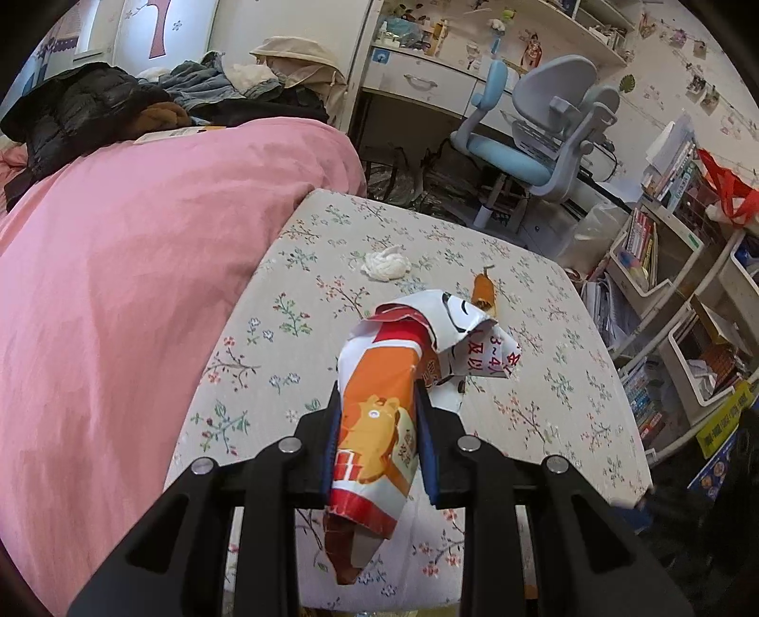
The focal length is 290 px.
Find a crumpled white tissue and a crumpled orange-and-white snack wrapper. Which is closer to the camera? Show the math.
Crumpled white tissue: at (385, 264), depth ≈ 31.9 cm
Crumpled orange-and-white snack wrapper: at (380, 418), depth ≈ 8.2 cm
Compare the depths: 8.2 < 31.9
Closer: crumpled orange-and-white snack wrapper
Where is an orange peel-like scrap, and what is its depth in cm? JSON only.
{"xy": [485, 292], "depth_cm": 33.1}
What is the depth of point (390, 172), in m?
1.291
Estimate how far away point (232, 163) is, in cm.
32.7
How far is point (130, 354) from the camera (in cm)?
14.9
